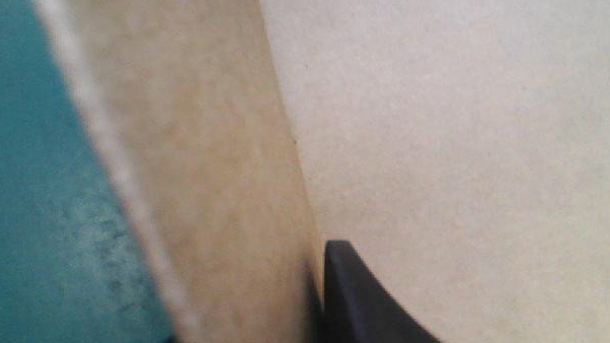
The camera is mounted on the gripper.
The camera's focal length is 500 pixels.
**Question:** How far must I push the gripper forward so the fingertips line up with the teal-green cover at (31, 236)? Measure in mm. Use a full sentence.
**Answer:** To be level with the teal-green cover at (31, 236), the gripper must still advance 57 mm.

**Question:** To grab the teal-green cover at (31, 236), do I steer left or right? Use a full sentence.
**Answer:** Relative to my fingers, the teal-green cover at (31, 236) is on my left.

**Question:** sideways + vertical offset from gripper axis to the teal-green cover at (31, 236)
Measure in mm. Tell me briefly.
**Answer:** Shift 93 mm left and 21 mm down.

